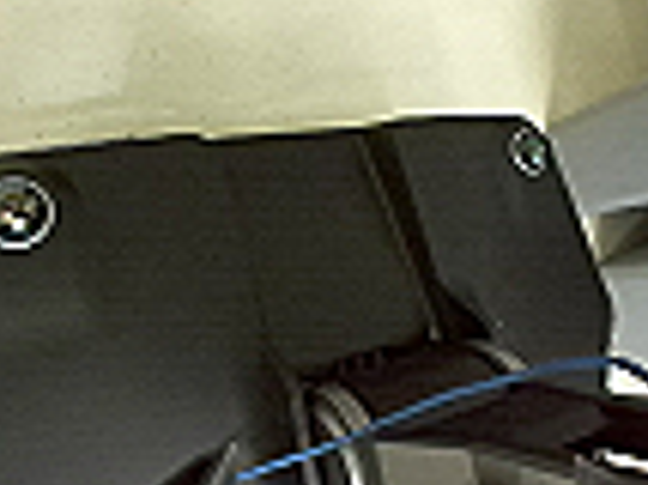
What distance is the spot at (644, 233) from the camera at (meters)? 1.103 m
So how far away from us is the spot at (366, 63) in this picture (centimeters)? 93.5 cm
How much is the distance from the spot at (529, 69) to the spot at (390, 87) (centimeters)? 34.4 cm
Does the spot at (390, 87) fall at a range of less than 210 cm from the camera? yes
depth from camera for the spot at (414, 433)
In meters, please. 0.356 m
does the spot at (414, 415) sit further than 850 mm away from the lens no
